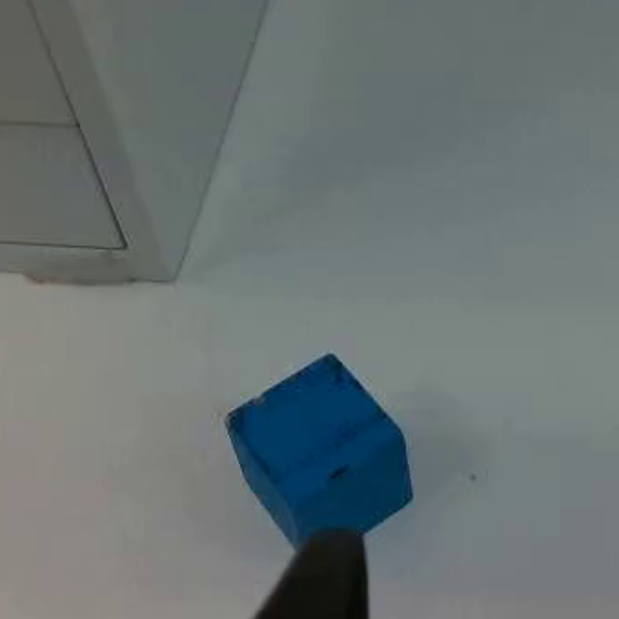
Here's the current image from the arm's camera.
How wide is the blue block, for grasping purposes? No need to be exact.

58 mm or so.

What's the z-distance of the blue block from the camera? No need to be exact.

401 mm or so.

